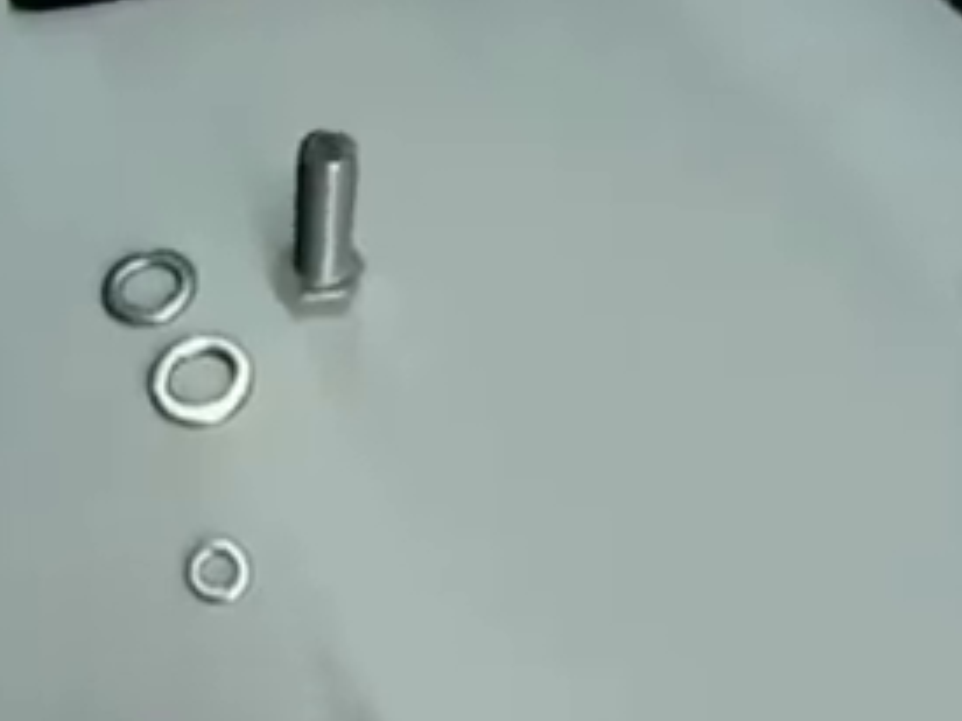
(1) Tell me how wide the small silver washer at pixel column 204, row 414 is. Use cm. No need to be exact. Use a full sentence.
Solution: The real width of the small silver washer at pixel column 204, row 414 is roughly 4 centimetres.
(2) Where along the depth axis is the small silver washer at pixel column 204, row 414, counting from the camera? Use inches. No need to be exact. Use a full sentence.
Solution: The z-distance from the camera to the small silver washer at pixel column 204, row 414 is 9 inches.
